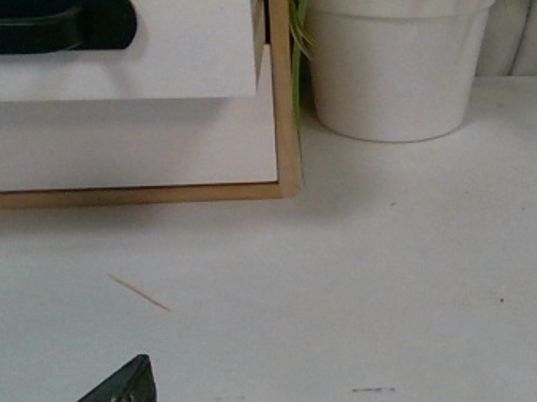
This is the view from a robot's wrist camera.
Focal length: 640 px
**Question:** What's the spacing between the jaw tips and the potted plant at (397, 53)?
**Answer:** Looks like 17.3 in.

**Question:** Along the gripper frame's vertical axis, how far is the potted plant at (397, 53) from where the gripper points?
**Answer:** It's 2.5 in down in the gripper's frame.

